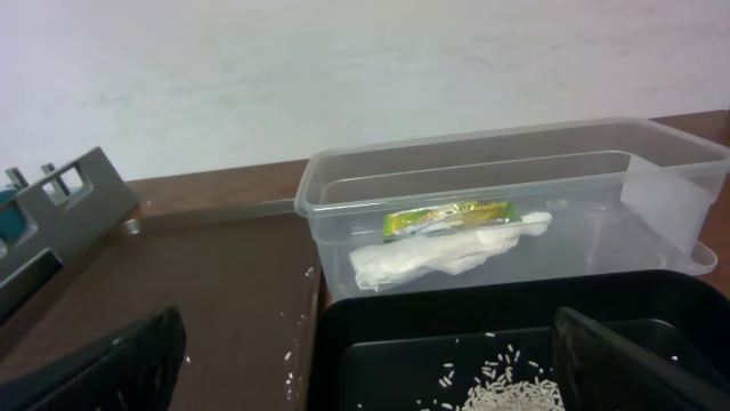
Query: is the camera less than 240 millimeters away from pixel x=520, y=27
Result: No.
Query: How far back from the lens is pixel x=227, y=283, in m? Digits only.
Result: 0.372
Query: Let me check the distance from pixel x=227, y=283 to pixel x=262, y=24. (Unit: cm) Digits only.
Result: 36.6
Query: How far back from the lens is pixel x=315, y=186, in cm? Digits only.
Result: 32.9
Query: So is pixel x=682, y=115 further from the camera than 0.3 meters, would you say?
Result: Yes.
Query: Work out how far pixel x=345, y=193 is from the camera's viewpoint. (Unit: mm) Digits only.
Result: 399
